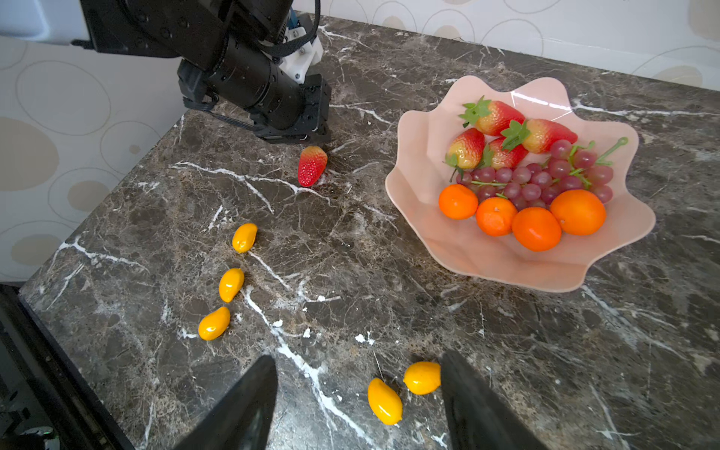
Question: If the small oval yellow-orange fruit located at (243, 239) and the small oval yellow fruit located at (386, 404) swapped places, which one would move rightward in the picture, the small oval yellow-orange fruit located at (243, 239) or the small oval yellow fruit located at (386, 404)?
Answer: the small oval yellow-orange fruit

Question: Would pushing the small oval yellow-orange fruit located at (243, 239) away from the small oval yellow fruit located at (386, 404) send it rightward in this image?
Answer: no

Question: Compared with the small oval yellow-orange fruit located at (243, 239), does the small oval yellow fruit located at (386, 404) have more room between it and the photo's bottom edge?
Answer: no

